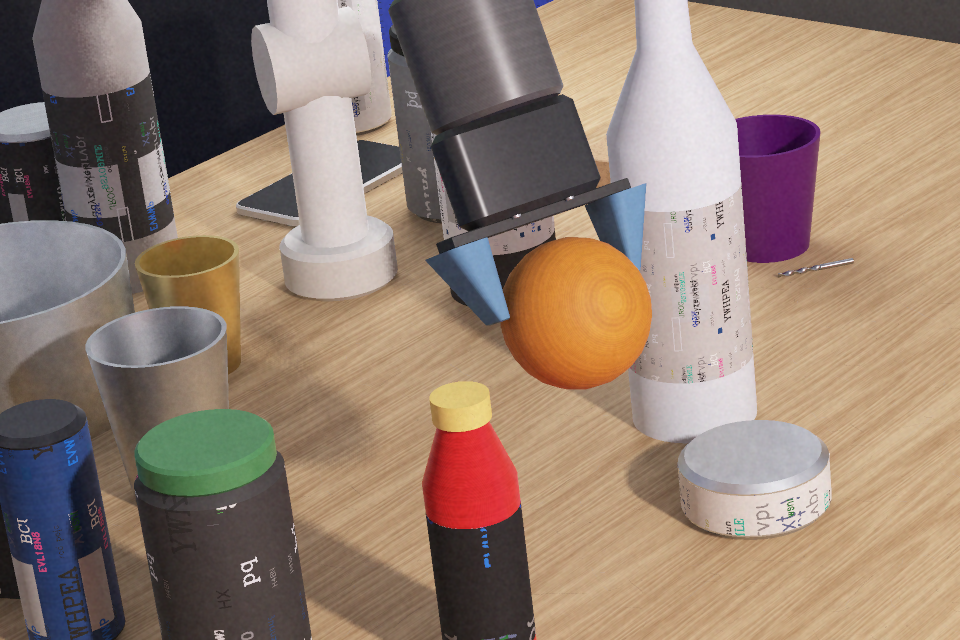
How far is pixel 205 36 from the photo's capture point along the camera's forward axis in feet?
8.13

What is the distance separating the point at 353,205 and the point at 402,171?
0.436 ft

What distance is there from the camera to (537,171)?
4.339ft

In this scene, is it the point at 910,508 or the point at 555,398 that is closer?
the point at 910,508

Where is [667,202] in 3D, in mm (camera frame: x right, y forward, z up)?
(107, 1489, 67)

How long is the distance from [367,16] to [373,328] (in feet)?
1.30

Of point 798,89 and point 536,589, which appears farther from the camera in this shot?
point 798,89

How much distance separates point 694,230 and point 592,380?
0.21 m

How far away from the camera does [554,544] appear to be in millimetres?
1460

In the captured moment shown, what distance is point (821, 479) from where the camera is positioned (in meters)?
1.44

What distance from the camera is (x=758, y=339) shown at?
5.489 ft

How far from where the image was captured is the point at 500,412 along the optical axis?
5.308ft

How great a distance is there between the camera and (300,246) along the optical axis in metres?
1.81

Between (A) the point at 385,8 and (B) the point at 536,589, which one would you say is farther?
(A) the point at 385,8

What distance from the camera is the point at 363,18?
206.1 cm

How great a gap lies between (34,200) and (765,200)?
1.728 ft

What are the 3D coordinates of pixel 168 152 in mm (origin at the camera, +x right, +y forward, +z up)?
(-296, 2474, 159)
